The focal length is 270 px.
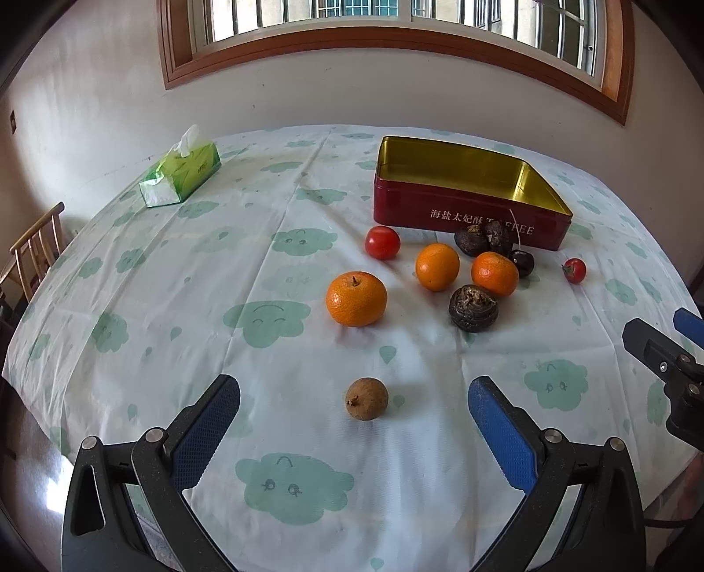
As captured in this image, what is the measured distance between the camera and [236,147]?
1.648ft

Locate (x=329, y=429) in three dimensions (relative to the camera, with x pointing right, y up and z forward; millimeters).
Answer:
(-15, -79, 148)

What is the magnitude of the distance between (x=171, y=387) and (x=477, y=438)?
0.700 feet

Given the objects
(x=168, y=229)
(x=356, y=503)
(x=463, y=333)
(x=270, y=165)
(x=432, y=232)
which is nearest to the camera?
(x=356, y=503)

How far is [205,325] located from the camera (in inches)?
7.73

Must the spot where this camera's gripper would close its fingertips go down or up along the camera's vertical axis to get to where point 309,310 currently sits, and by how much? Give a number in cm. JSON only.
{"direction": "up", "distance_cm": 2.5}

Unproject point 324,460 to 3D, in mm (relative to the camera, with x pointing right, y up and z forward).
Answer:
(-17, -94, 135)

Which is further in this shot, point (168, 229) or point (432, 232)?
point (168, 229)

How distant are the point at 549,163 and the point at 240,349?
74.4cm

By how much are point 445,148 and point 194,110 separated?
813 mm

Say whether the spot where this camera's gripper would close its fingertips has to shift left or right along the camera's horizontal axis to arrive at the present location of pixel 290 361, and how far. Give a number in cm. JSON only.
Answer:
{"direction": "left", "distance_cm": 4.3}

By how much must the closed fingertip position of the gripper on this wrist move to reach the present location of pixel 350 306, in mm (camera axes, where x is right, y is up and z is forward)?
(-2, 29, 46)

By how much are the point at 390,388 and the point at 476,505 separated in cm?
9.6

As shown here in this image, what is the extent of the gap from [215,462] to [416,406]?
13.2 cm

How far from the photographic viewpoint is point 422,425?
0.482ft

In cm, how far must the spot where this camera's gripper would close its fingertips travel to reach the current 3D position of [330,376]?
4.6

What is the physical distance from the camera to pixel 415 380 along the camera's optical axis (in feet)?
0.548

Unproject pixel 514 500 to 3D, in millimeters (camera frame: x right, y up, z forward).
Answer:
(97, -123, 108)

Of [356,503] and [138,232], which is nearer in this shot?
[356,503]

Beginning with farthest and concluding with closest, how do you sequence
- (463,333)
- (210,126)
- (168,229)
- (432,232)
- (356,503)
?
(210,126) > (168,229) > (432,232) > (463,333) > (356,503)

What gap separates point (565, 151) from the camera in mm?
569

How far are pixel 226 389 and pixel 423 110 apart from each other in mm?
786

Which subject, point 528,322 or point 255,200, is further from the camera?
point 255,200

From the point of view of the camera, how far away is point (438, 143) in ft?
1.143

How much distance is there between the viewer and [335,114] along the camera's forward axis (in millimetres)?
637

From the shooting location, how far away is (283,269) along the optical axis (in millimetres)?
236

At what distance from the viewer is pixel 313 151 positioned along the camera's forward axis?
0.439 meters
